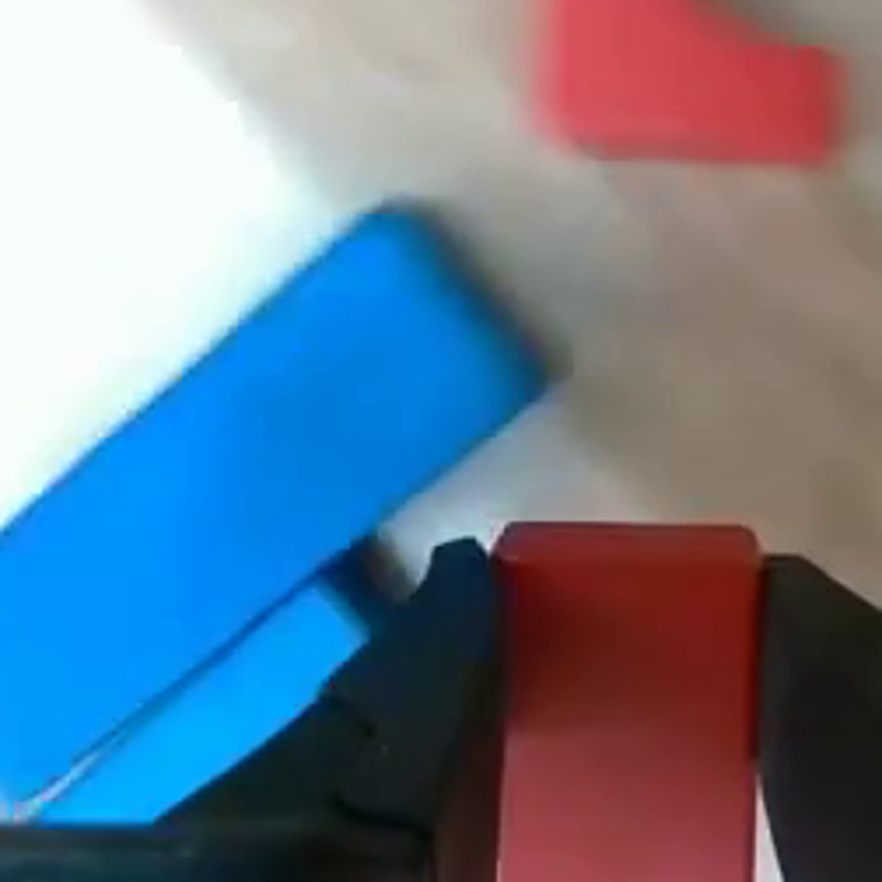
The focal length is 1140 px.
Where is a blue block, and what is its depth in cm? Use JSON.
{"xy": [222, 554], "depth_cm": 13.9}
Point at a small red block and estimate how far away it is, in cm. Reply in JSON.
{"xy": [621, 712], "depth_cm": 10.0}
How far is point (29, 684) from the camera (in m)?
0.146
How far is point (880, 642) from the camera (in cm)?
8.2
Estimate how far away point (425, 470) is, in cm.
13.4
